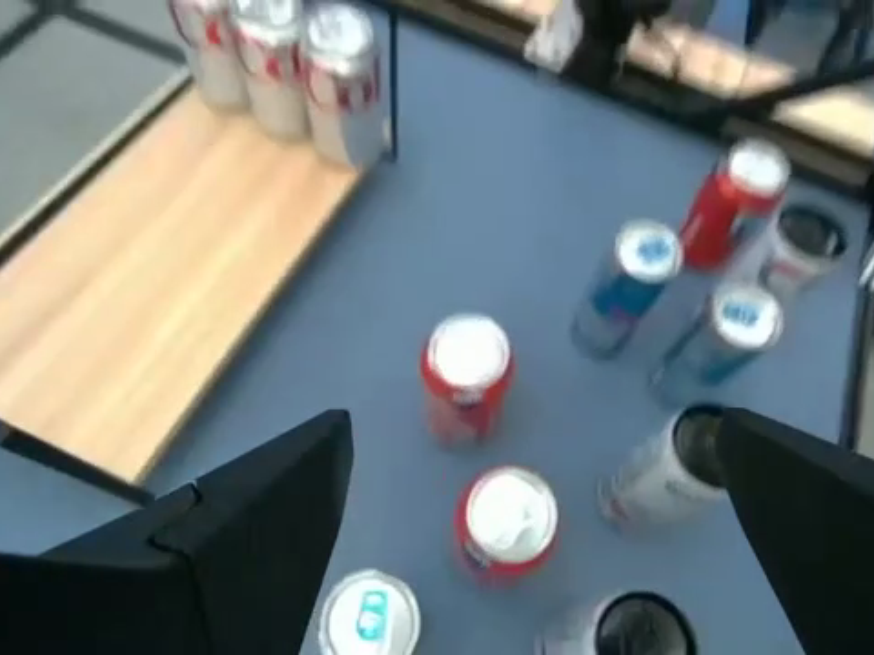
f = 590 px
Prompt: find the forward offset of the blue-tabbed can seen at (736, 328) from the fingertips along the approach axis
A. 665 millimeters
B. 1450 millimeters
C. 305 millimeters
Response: C

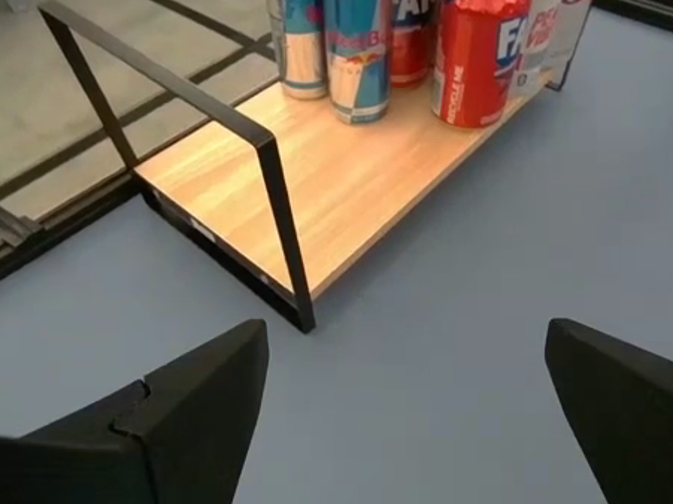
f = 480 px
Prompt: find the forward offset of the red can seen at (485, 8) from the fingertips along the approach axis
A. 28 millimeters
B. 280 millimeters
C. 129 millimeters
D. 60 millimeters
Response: B

